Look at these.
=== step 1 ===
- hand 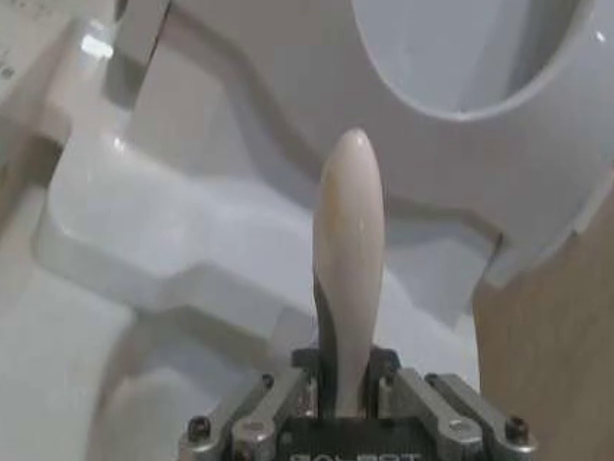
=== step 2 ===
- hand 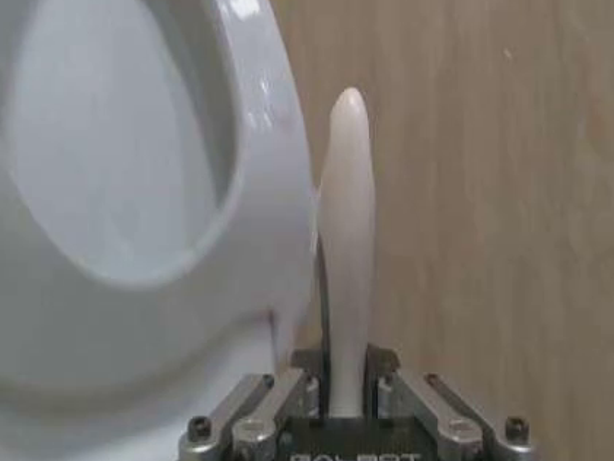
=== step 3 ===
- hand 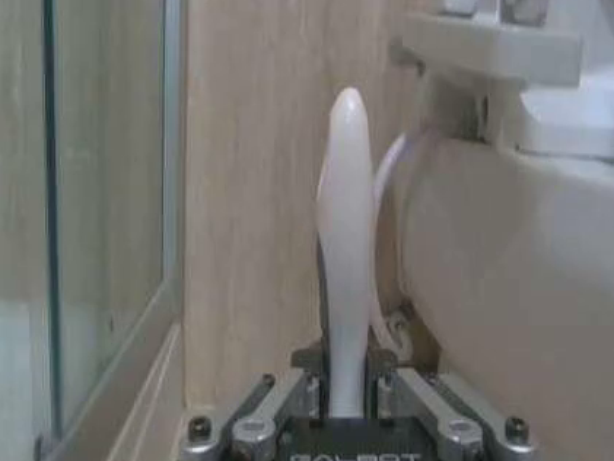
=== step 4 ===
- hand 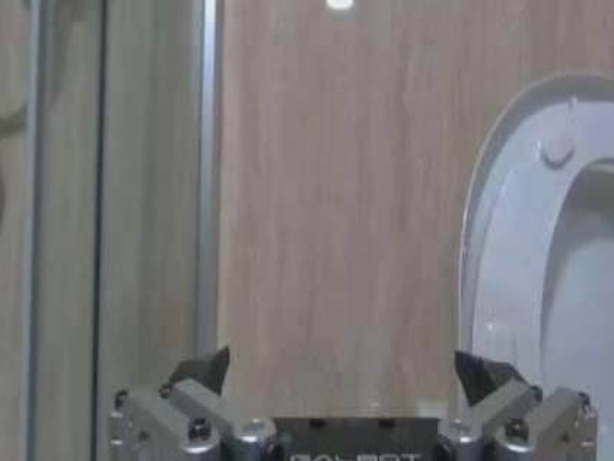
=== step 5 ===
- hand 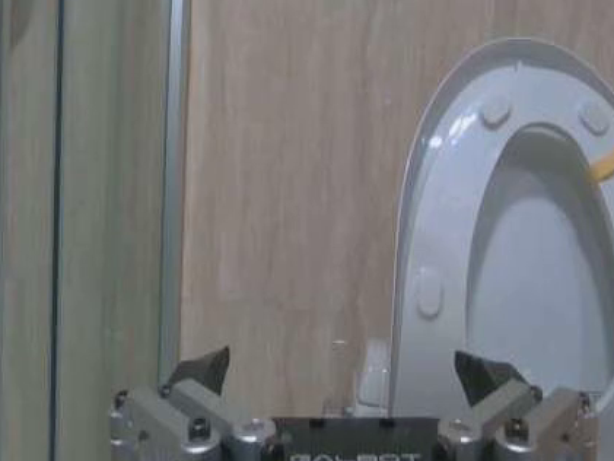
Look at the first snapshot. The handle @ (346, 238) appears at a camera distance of 15.1 centimetres.
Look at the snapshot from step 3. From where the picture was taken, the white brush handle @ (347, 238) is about 17.5 centimetres away.
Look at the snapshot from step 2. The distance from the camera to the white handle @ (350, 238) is 17.7 centimetres.
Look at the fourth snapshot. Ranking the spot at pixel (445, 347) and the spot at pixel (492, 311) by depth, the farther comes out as the spot at pixel (445, 347).
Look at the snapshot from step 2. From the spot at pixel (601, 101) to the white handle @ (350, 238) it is 54.6 centimetres.
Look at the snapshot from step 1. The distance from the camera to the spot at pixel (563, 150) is 37.2 centimetres.
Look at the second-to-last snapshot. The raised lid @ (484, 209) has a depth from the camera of 59.7 centimetres.
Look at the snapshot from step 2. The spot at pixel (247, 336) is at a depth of 47.0 centimetres.
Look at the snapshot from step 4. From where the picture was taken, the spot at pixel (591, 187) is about 60.6 centimetres away.
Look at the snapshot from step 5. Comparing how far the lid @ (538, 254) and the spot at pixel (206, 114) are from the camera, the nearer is the lid @ (538, 254).
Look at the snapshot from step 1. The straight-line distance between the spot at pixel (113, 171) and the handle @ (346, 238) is 23.4 centimetres.
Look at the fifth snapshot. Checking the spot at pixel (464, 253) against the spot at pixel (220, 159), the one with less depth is the spot at pixel (464, 253).
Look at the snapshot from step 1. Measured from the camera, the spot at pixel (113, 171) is 33.1 centimetres away.
